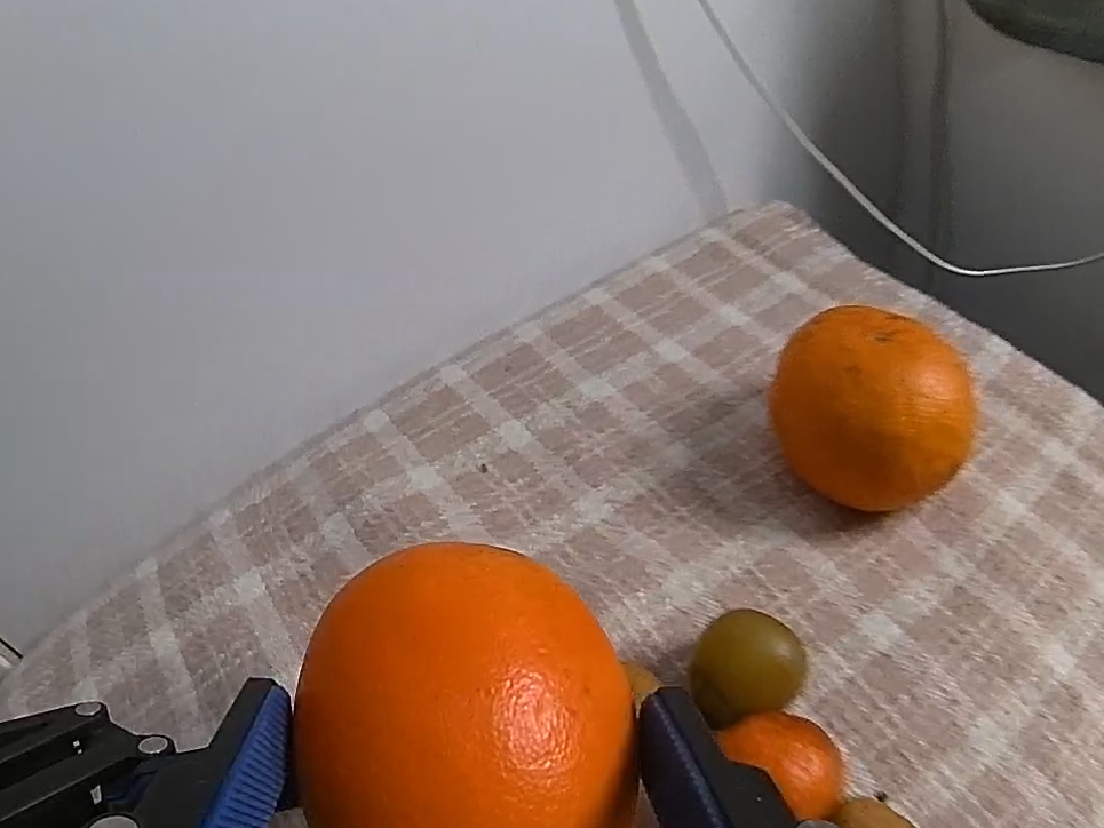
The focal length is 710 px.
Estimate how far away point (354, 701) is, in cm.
10.8
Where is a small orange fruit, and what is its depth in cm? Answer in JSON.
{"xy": [786, 747], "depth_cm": 14.0}
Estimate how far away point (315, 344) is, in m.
0.286
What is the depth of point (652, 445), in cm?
25.2
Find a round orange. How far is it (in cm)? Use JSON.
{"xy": [462, 701], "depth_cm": 10.3}
